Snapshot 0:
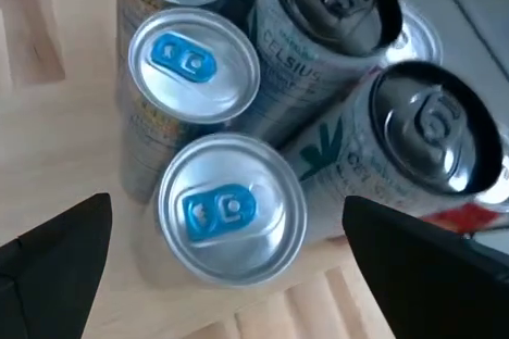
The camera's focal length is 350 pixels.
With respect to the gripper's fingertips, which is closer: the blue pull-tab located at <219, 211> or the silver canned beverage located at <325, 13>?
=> The blue pull-tab.
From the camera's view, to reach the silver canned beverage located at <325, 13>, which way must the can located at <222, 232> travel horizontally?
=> Right.
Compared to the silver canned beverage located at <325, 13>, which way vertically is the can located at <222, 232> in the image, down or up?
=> Down.
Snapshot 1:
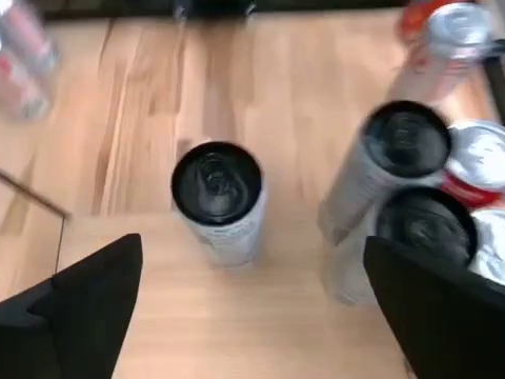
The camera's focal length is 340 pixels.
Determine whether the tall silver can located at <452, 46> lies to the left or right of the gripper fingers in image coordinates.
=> Right.
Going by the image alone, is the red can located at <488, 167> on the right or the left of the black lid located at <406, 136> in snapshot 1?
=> Right.
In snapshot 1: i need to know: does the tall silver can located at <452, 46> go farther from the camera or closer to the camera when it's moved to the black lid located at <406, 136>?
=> Closer.
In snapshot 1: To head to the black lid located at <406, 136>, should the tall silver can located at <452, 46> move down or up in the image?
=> Down.
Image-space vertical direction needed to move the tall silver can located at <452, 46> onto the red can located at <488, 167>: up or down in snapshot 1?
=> Down.
